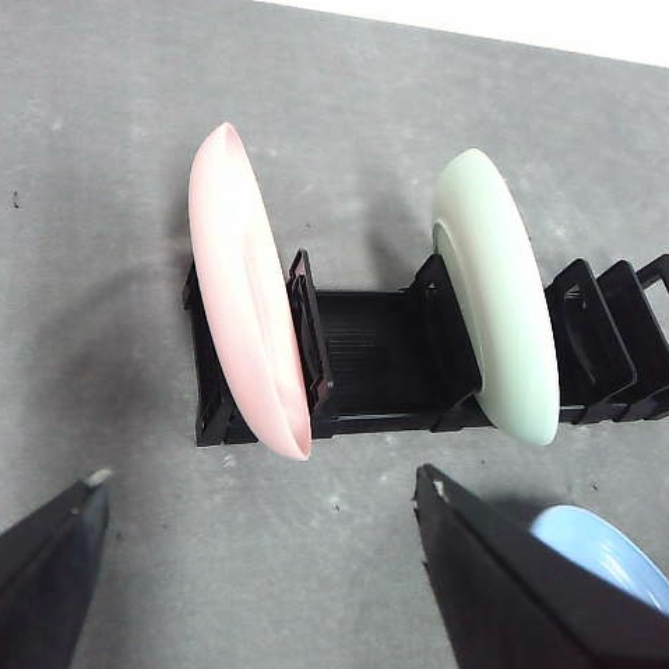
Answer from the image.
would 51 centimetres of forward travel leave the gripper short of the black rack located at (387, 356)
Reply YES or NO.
NO.
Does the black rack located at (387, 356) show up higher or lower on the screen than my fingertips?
The black rack located at (387, 356) is higher in the shot.
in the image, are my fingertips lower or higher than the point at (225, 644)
The fingertips are higher in the image.
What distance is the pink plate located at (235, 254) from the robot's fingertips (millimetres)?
That's about 178 millimetres.
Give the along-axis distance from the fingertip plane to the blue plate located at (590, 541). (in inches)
Roughly 10.4 inches ahead of the tips.
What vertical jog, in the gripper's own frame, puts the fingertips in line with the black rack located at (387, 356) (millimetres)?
For the arm to point straight at the black rack located at (387, 356), its up/down shift in the end effector's frame is 117 millimetres down.
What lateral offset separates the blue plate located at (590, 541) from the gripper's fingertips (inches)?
Around 9.0 inches to the right.
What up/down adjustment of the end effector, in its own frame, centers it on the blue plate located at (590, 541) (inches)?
The up/down offset of the blue plate located at (590, 541) from the tool axis, in the gripper's frame, is 8.7 inches down.
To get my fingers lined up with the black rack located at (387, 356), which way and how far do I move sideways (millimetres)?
For the black rack located at (387, 356): 95 millimetres to the right.
